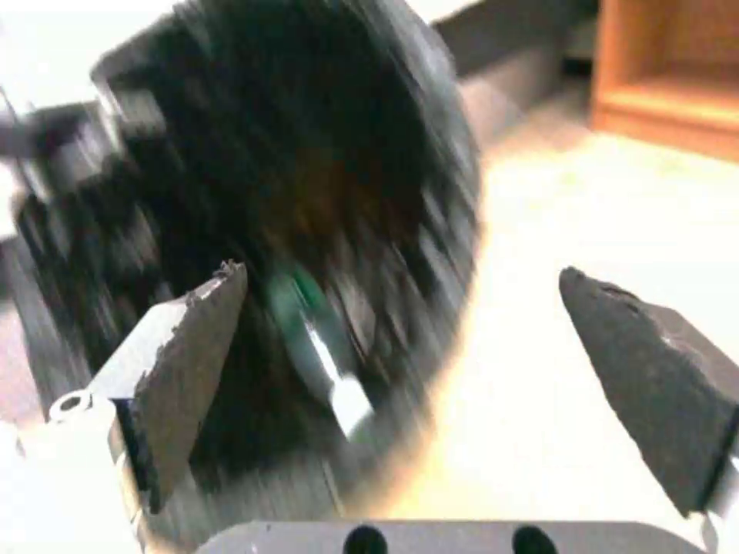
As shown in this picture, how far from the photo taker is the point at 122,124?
0.251 metres

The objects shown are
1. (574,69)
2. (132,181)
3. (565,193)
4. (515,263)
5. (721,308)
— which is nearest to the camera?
(132,181)

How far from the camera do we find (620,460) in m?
0.431

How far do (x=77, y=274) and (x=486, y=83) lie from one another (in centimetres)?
90.9

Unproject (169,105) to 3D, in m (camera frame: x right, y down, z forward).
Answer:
(-0.147, -0.095, 0.271)

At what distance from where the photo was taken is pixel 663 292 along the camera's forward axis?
1.931 ft

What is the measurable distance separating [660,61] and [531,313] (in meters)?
0.823

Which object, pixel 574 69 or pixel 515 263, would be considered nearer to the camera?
pixel 515 263

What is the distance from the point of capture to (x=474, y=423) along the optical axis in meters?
0.502

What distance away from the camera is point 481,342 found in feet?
1.953

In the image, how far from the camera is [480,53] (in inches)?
33.64

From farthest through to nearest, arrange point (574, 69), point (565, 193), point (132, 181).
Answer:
point (574, 69)
point (565, 193)
point (132, 181)

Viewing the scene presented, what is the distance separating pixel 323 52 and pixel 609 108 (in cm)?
98.9

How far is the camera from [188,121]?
0.279 metres

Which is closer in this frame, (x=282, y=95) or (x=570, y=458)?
(x=282, y=95)

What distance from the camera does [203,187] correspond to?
293 mm

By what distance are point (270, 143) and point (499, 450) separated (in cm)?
38.1

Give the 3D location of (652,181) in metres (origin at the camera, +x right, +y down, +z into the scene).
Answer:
(0.605, -0.159, 0.805)

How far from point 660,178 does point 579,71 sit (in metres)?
0.677

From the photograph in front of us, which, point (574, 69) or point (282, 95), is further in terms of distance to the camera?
point (574, 69)

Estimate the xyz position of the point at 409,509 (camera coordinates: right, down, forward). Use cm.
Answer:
(4.4, 20.4, 44.2)

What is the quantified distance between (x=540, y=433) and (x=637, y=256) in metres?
0.360

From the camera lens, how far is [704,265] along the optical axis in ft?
2.001
